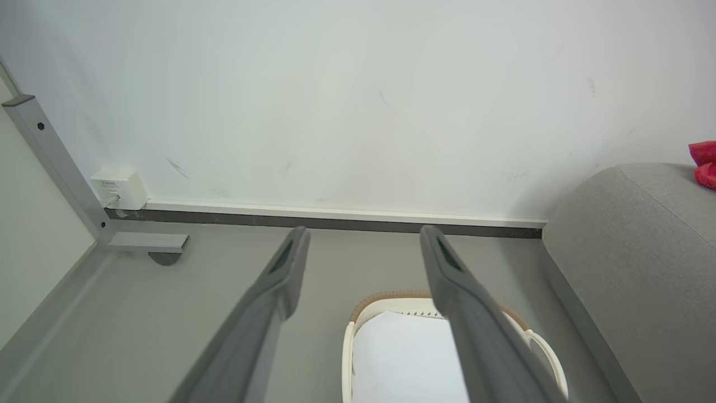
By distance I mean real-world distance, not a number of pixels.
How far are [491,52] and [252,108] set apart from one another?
19.07 inches

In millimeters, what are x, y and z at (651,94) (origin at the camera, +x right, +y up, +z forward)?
(632, 257, 547)

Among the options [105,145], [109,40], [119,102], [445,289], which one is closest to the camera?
[445,289]

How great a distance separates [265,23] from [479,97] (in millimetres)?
433

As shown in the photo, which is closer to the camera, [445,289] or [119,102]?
[445,289]

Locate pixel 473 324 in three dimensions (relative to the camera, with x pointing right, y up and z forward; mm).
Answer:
(29, -28, 67)

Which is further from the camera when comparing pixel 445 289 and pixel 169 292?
pixel 169 292

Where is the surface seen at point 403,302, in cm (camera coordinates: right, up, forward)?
(7.8, -15.3, 47.2)

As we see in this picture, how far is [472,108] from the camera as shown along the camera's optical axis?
572mm

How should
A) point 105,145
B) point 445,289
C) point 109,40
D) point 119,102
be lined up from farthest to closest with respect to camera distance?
point 105,145 → point 119,102 → point 109,40 → point 445,289

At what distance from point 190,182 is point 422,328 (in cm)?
64.0

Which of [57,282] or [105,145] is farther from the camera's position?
[105,145]

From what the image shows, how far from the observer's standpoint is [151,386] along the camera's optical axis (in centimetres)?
45.9

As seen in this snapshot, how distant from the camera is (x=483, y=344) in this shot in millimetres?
62

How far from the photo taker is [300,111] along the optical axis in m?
0.572

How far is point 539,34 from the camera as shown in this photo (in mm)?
483

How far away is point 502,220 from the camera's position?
769mm

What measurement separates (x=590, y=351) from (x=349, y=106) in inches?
28.86

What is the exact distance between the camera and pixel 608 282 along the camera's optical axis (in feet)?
1.551

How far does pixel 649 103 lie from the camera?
559mm

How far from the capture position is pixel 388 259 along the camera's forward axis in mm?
718

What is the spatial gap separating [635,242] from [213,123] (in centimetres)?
82.9

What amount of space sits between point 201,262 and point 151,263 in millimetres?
117
